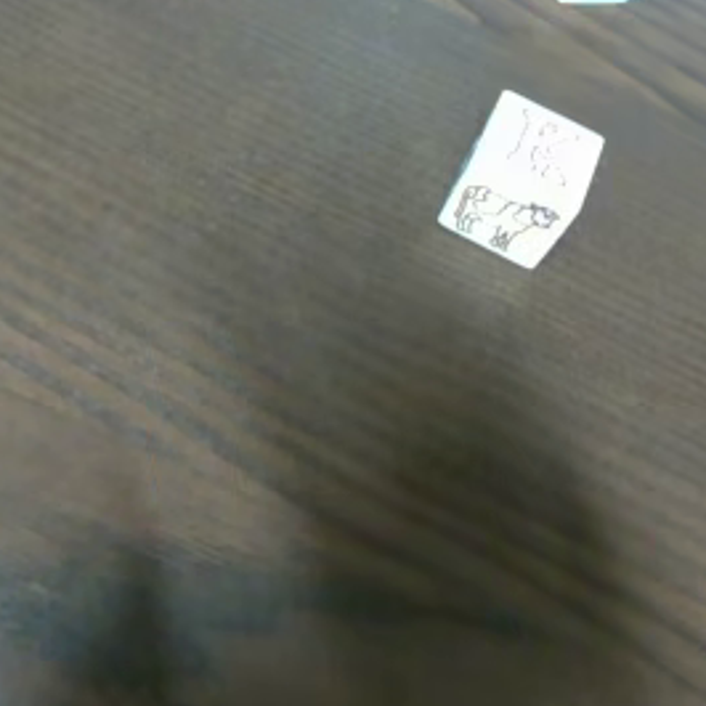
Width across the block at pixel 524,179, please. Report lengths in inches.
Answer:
1.2 inches
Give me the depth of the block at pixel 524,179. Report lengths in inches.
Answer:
8.6 inches
